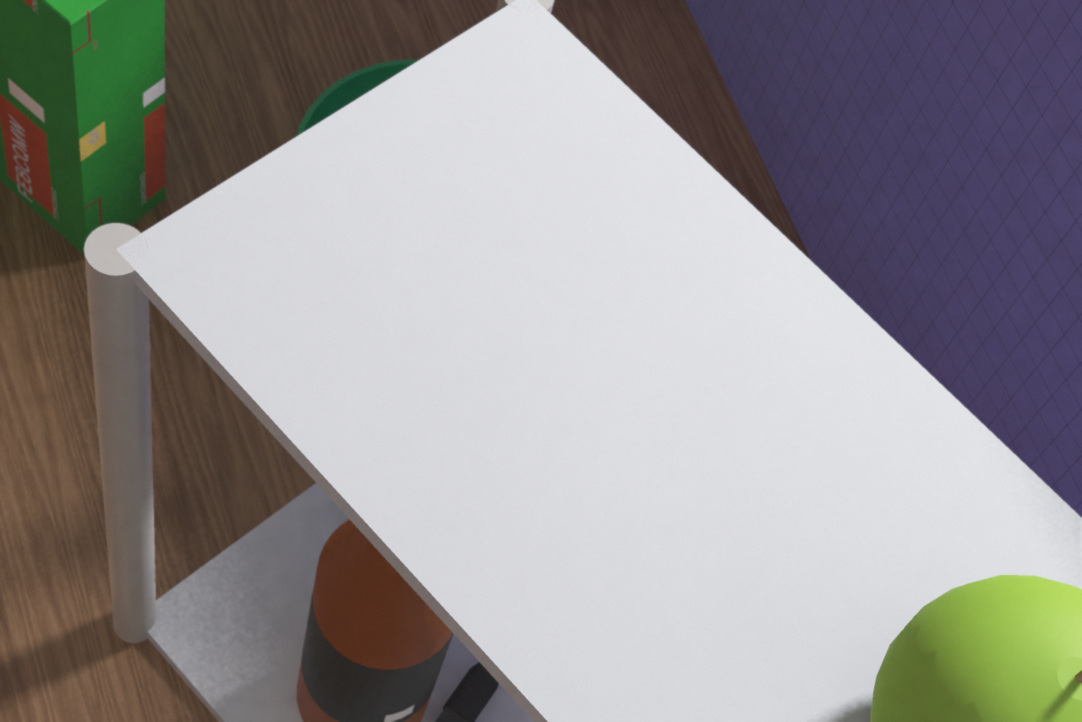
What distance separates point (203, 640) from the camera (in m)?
0.845

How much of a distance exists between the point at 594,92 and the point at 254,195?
12.6 centimetres

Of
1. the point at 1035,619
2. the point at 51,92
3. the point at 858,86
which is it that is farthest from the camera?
the point at 858,86

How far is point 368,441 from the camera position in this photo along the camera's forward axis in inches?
22.03

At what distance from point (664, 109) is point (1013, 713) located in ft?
2.058

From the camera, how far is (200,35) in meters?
1.022

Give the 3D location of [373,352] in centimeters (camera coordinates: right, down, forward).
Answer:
(-5.2, -0.2, 57.5)

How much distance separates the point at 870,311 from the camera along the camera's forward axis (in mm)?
970

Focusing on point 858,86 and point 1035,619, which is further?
point 858,86

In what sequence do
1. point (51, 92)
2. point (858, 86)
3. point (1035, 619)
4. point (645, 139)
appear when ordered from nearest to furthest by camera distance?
point (1035, 619) < point (645, 139) < point (51, 92) < point (858, 86)

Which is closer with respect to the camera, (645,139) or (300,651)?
(645,139)

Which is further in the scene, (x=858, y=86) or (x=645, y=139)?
(x=858, y=86)

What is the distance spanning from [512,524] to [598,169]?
0.136 metres

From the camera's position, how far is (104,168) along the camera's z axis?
0.891 meters

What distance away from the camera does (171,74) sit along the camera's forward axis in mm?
1006

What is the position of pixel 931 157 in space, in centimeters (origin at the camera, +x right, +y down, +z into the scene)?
(18.5, -9.7, 88.0)

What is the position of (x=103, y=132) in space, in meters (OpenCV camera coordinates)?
(-0.205, -0.107, 0.866)

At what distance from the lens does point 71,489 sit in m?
0.879

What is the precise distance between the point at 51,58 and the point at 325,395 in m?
0.327

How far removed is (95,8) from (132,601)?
256 mm

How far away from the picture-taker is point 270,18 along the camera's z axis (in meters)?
1.037

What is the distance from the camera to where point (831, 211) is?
38.77 inches

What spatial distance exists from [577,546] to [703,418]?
6.2 centimetres
